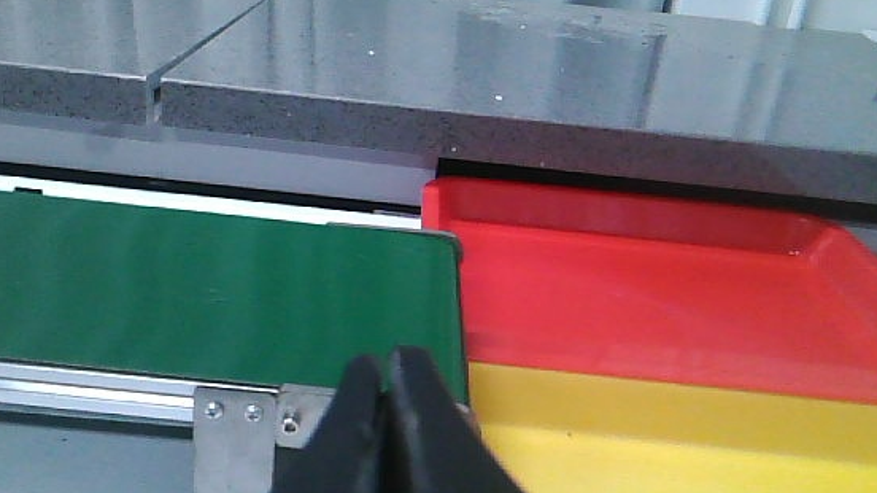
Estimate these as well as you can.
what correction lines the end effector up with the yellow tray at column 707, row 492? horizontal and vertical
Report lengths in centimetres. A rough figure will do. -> 15 centimeters right, 19 centimeters down
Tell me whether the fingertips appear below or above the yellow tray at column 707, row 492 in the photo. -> above
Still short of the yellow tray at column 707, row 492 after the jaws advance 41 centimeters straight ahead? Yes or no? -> no
